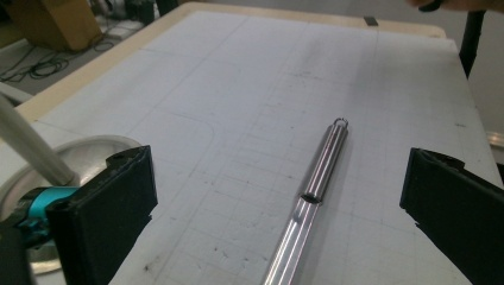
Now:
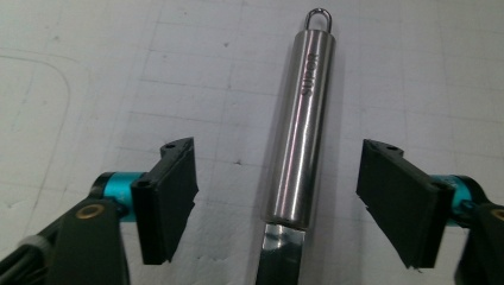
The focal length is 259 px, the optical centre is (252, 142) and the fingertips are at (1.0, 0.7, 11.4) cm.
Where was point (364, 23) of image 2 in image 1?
[367, 128]
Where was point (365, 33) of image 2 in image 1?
[367, 132]
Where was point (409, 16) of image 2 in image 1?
[394, 128]
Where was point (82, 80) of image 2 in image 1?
[220, 131]
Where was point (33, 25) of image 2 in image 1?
[203, 107]
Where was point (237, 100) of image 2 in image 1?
[293, 151]
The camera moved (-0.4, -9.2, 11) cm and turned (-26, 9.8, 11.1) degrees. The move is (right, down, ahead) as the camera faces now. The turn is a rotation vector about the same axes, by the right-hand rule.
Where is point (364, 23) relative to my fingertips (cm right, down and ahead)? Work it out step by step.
Match in image 1: (367, 128)
Lens distortion: small
Without the rotation = (367, 128) rotated by (26, -9.8, -11.1) degrees = (313, -18)
Parallax in x = 313 − 364 = -51 px
Pixels from centre = 313 − 252 = 61 px
Depth = (focal length × move right − pixels from centre × move ahead) / parallax = (259 × (-0.4) − 61 × 11) / (-51) = (-103.6 − 671) / (-51) = -774.6 / (-51) = 15.2 cm
Right of the camera ≈ 6.7 cm
Down from the camera ≈ -7.1 cm
Offset = (right, down, depth) − fingertips = (6.7, -7.1, 15.2) − (1.0, 0.7, 11.4) = (5.7, -7.8, 3.8) cm
Between the fingers? no
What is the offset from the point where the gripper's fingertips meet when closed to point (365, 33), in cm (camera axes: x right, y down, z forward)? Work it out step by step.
Match in image 1: (367, 132)
Lens distortion: small
Without the rotation = (367, 132) rotated by (26, -9.8, -11.1) degrees = (313, -13)
Parallax in x = 313 − 365 = -52 px
Pixels from centre = 313 − 252 = 61 px
Depth = (focal length × move right − pixels from centre × move ahead) / parallax = (259 × (-0.4) − 61 × 11) / (-52) = (-103.6 − 671) / (-52) = -774.6 / (-52) = 14.9 cm
Right of the camera = (x − centre x) × depth / focal length = (365 − 252) × 14.9 / 259 = 6.5 cm
Down from the camera = (y − centre y) × depth / focal length = (33 − 142) × 14.9 / 259 = -6.3 cm
Offset = (right, down, depth) − fingertips = (6.5, -6.3, 14.9) − (1.0, 0.7, 11.4) = (5.5, -7.0, 3.5) cm
Between the fingers? no
